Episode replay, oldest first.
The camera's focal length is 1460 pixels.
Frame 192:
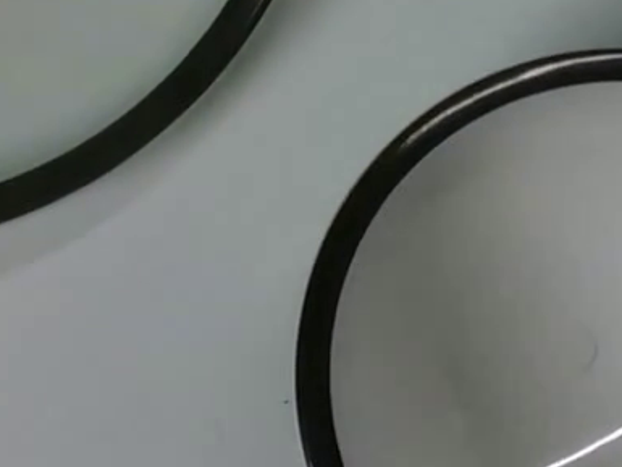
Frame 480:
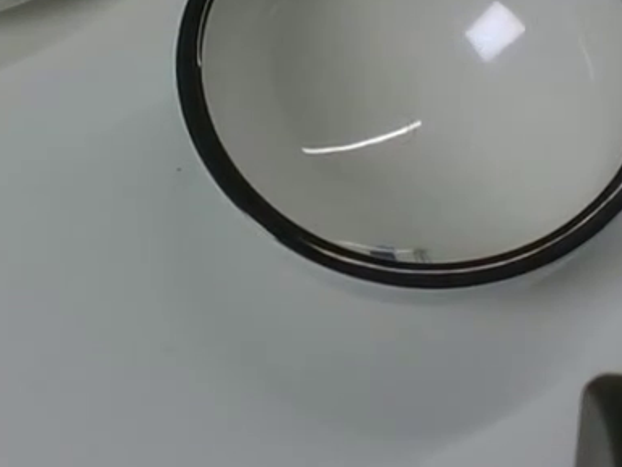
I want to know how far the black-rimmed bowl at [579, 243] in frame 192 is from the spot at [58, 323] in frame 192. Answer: That's roughly 10.6 cm.
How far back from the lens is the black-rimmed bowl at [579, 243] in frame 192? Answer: Close to 28.7 cm.
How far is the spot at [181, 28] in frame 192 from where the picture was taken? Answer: Somewhere near 29.4 cm.
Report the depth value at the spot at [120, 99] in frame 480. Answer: Estimated at 39.0 cm.
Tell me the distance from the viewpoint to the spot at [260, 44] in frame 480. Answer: That's 36.5 cm.
